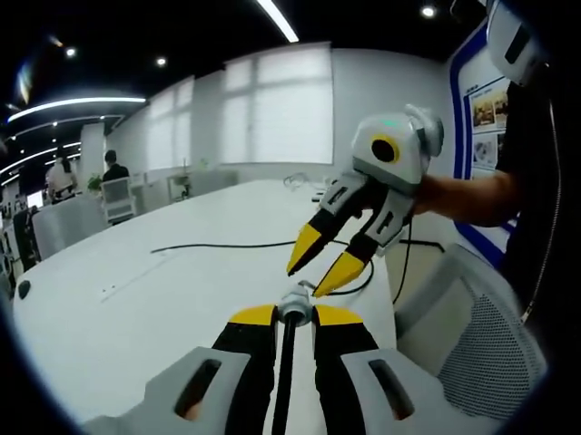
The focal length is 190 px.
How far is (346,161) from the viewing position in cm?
229.7

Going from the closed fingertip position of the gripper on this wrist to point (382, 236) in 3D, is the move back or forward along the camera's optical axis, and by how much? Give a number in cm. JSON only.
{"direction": "forward", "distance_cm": 4.1}

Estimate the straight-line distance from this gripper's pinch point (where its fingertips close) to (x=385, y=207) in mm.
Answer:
121

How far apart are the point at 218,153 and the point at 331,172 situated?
1.82m

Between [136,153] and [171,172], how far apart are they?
180.4 cm

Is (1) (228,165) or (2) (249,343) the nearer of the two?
(2) (249,343)

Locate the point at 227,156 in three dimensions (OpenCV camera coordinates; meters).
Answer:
(-1.033, -0.988, 2.776)

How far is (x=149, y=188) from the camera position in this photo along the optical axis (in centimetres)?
265.5

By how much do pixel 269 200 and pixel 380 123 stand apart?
1.03 metres

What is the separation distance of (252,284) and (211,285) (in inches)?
3.69

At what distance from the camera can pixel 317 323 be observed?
0.293 ft

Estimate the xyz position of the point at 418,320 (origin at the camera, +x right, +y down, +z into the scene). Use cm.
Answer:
(21.3, 17.2, 24.0)

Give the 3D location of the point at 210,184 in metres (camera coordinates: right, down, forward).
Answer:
(-0.813, -0.341, 1.736)

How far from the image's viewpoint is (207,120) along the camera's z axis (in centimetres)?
268.6

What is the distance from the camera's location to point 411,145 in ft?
0.41

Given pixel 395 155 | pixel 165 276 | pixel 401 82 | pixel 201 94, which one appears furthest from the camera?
pixel 201 94

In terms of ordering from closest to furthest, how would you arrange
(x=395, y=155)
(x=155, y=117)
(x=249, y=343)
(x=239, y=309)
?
(x=249, y=343), (x=395, y=155), (x=239, y=309), (x=155, y=117)

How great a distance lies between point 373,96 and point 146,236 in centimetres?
261.4

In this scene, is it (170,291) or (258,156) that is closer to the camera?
(170,291)

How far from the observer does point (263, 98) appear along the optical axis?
2330 millimetres

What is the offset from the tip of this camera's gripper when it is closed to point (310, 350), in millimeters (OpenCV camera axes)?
(22, 134, 118)

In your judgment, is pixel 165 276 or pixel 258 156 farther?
pixel 258 156

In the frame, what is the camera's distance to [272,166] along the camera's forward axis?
2.61 meters

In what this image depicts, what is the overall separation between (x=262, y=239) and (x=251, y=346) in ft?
1.82

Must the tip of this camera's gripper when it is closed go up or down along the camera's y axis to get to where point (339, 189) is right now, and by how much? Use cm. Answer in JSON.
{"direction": "up", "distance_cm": 8.9}

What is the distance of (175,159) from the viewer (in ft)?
10.30

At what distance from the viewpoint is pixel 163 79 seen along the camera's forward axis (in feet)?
8.49
